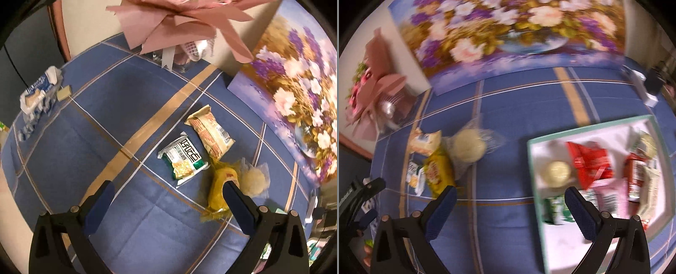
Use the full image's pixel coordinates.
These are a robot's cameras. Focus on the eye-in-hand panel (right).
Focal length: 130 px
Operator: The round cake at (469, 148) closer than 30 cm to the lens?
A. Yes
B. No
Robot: A
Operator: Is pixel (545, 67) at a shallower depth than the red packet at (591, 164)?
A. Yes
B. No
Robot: B
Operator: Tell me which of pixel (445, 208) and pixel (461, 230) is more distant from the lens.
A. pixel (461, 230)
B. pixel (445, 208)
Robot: A
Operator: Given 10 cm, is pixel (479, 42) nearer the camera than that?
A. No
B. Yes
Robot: A
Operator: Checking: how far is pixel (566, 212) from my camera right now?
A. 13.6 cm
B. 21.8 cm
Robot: A
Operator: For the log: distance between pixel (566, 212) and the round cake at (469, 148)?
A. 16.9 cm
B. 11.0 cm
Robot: A
